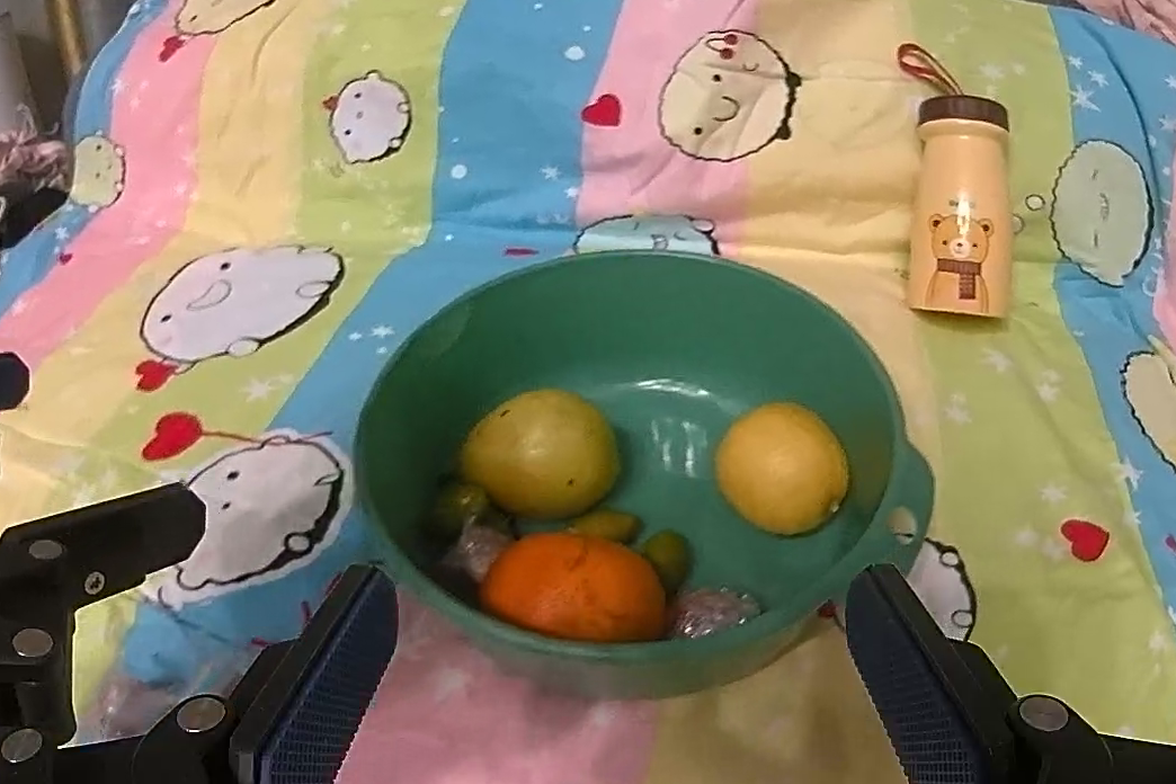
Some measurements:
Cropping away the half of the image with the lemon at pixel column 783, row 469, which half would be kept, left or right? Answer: left
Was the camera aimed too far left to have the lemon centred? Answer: yes
